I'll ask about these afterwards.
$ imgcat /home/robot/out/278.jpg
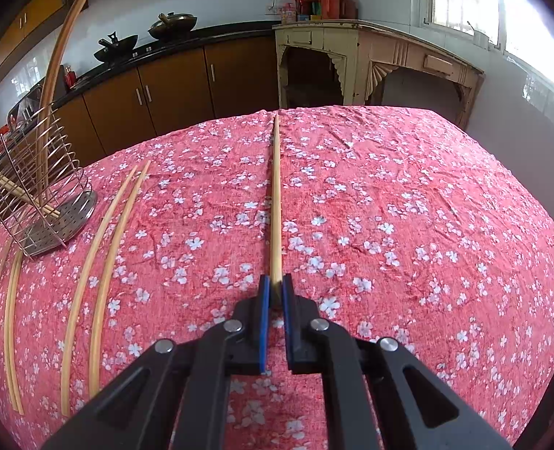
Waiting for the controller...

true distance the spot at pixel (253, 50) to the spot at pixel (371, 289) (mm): 1283
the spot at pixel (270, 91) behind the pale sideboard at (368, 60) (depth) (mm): 705
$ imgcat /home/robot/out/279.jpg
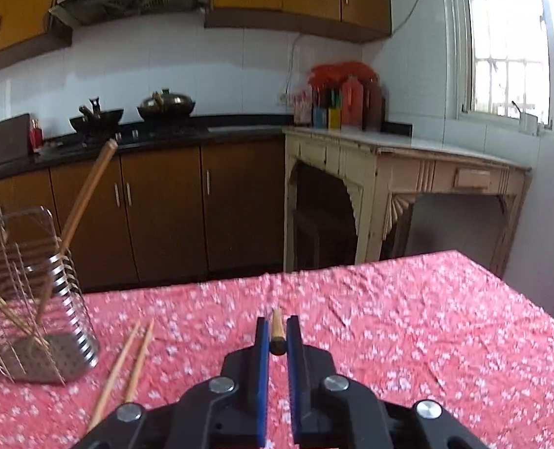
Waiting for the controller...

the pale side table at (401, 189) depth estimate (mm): 702
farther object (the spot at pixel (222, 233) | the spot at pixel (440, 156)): spot at pixel (222, 233)
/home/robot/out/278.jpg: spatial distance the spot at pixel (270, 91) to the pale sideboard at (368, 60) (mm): 835
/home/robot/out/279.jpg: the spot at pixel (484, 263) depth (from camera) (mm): 1123
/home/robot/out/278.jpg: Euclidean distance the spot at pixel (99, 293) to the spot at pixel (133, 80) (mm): 1232
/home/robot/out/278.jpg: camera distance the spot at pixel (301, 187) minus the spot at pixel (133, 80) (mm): -621
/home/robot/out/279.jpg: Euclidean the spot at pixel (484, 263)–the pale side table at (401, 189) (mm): 800
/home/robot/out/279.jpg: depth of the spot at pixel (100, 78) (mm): 1424
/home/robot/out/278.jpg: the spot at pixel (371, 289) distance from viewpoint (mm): 121
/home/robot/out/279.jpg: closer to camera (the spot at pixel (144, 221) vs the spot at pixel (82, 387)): spot at pixel (82, 387)
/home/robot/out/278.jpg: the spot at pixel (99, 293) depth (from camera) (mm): 114
